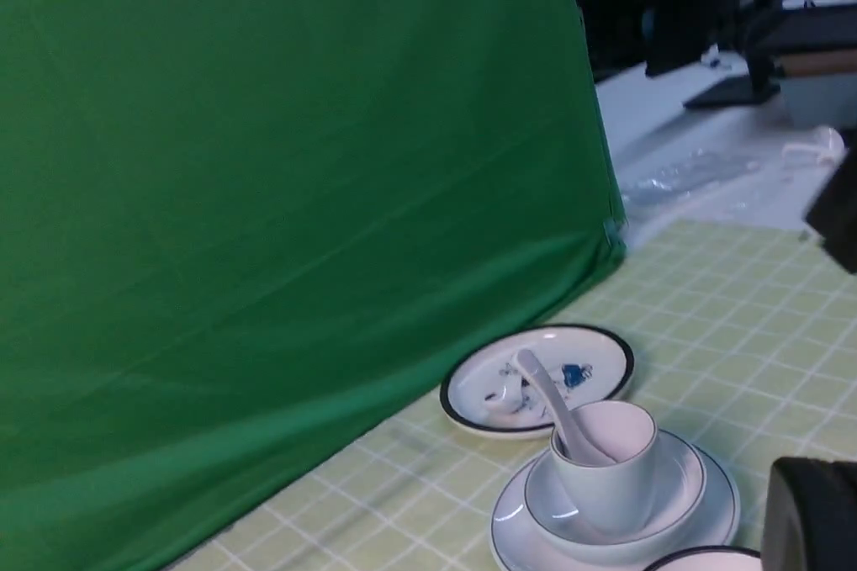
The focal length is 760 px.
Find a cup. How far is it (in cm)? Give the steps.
Pixel: (611, 489)
Endpoints: (604, 400), (604, 533)
Span in pixels = 533 - 400 = 133 px
Physical span ≈ 9.1 cm
Depth = focal length * physical span / span in pixels = 760 * 9.1 / 133 = 52.0 cm
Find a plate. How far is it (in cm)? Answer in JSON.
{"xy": [589, 358], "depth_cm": 76.1}
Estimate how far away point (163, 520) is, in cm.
61.8
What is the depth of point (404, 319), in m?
0.76
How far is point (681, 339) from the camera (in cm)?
77.6
